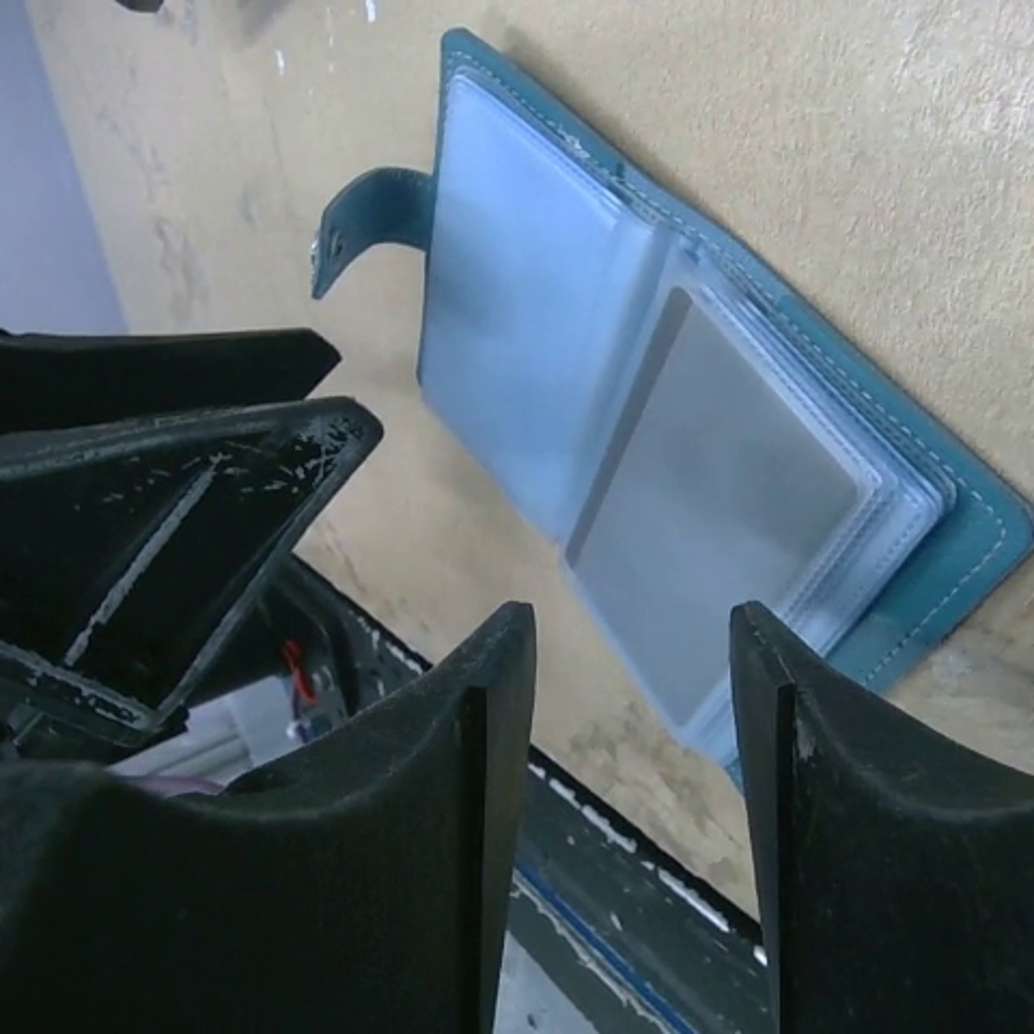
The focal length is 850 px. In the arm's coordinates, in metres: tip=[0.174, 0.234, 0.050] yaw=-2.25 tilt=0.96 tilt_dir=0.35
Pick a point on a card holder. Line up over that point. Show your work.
Card holder: pixel (714, 453)
Where the gripper would land: (739, 571)
Gap right in the picture ≈ -0.008 m
Gap up in the picture ≈ 0.023 m
Picture right, in the arm's axes = (cos(yaw), sin(yaw)) = (cos(-2.25), sin(-2.25)) = (-0.628, -0.778)
Picture up, in the arm's axes = (-sin(yaw), cos(yaw)) = (0.778, -0.628)
Move = gap right × picture right + gap up × picture up = -0.008 × (-0.628, -0.778) + 0.023 × (0.778, -0.628) = (0.023, -0.008) m
Target = tip + move = (0.174, 0.234) + (0.023, -0.008) = (0.197, 0.226) m
Length of the move = √(0.023² + (-0.008)²) = 0.024 m
Lined up to begin with (within 0.02 m)? 0.024 ≥ 0.02, so no
